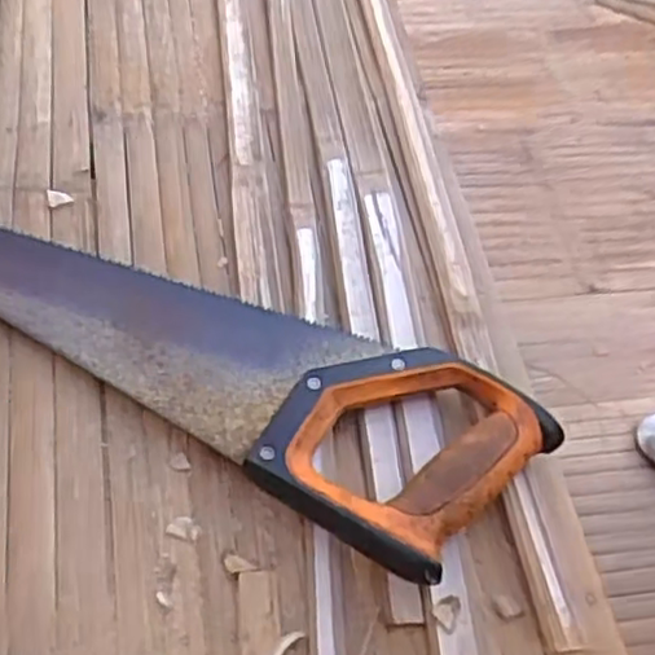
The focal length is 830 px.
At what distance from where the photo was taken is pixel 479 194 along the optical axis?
4.225 feet

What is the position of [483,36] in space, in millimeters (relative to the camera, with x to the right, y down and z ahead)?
(273, -515, 1480)

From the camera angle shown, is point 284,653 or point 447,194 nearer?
point 284,653

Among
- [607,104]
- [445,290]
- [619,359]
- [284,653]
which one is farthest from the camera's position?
[607,104]

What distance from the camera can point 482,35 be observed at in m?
1.480

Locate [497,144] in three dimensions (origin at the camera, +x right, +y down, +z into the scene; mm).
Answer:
(268, -294, 1352)

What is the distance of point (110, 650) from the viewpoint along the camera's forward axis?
460 millimetres

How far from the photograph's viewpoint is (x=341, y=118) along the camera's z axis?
0.675 metres

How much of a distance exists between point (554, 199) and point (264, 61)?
0.714m

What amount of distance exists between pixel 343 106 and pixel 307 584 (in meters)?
0.382

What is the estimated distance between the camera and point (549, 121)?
1388mm

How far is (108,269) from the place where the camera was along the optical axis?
1.867 feet

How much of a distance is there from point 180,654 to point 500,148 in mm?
1062

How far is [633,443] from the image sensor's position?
110.6 cm

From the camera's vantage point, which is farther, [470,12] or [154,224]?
[470,12]

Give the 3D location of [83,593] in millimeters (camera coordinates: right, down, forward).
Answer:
(-141, 152, 477)

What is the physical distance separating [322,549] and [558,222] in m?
0.905

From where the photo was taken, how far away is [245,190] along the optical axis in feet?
2.039

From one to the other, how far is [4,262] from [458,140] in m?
0.924

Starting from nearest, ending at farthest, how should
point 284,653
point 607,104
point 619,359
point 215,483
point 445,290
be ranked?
1. point 284,653
2. point 215,483
3. point 445,290
4. point 619,359
5. point 607,104

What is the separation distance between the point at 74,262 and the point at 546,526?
0.347 m

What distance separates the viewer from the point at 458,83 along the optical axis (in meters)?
1.421

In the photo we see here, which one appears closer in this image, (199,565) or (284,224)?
(199,565)
